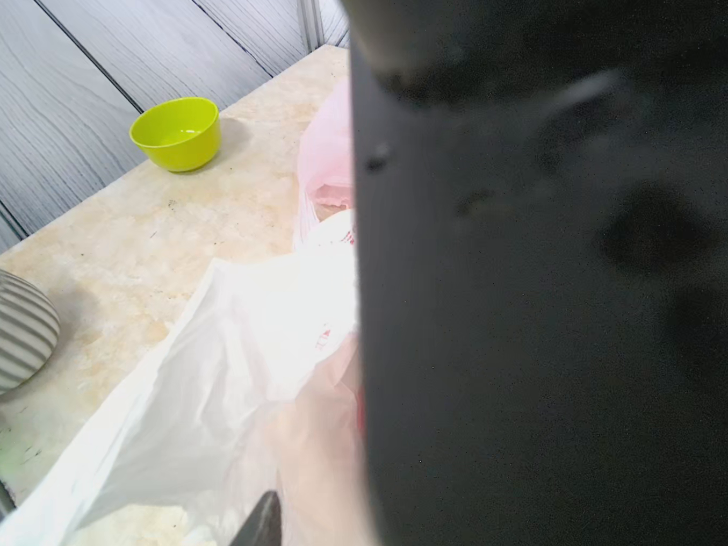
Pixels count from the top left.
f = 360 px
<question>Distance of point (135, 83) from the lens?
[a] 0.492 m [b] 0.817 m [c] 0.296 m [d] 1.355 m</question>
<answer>a</answer>
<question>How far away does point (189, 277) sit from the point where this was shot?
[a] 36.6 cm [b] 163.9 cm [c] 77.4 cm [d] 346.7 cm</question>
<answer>a</answer>
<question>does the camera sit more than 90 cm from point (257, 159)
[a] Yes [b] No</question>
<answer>b</answer>
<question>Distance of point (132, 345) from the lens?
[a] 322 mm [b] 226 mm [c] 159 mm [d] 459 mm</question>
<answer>a</answer>
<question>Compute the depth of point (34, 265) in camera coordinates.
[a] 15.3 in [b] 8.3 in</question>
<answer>a</answer>
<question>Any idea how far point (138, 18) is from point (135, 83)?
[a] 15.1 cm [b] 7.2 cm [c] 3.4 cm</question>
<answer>b</answer>
